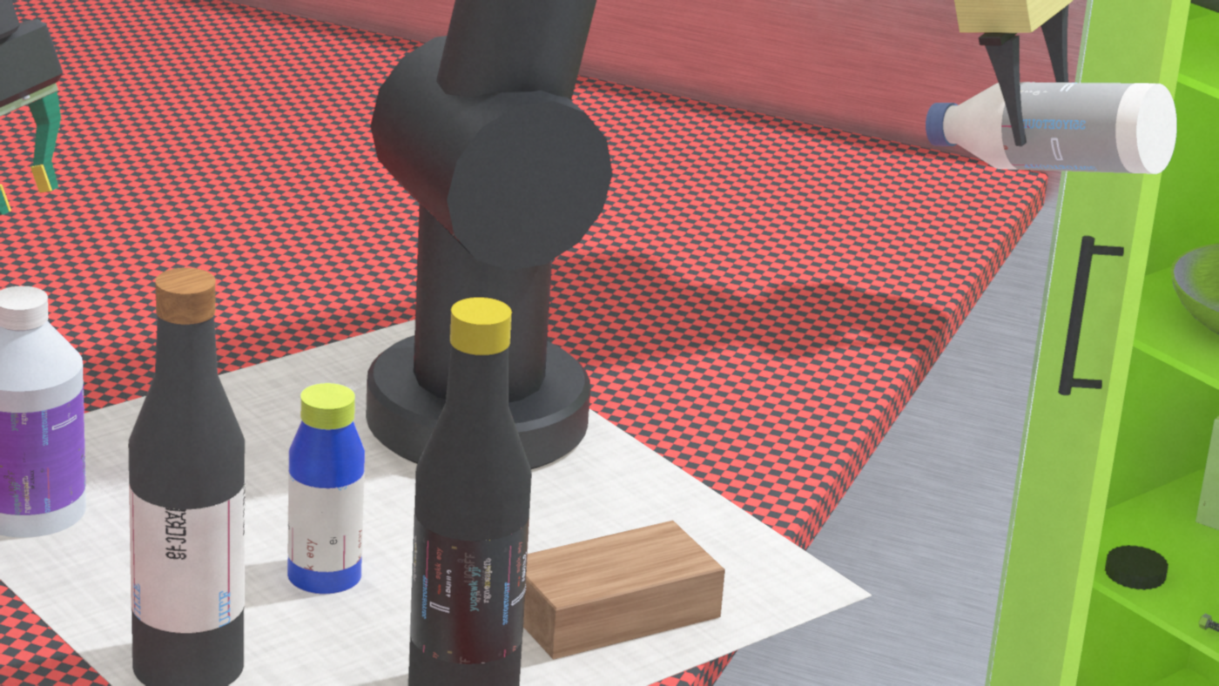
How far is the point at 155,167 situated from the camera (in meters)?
2.08

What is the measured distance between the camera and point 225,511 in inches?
56.12

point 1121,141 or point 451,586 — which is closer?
point 451,586

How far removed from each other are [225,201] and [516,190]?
0.47 meters

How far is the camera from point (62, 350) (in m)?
1.57

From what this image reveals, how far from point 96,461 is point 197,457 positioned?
29.5cm

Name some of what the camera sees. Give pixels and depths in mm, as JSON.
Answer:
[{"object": "block", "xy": [619, 588], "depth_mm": 1524}]

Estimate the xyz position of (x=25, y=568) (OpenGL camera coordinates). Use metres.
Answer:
(-0.332, -0.128, -1.568)

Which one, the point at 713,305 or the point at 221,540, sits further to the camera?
the point at 713,305

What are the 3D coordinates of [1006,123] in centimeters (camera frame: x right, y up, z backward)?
(26.6, 14.7, -184.7)

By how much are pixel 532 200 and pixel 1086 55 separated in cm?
99.8

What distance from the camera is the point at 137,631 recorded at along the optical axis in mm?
1462

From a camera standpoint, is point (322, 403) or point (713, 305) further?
point (713, 305)

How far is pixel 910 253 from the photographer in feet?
6.65

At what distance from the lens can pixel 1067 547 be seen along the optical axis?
7.954 ft

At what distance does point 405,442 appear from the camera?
66.76 inches

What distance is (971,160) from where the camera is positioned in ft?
7.19

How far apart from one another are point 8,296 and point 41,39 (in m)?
0.25
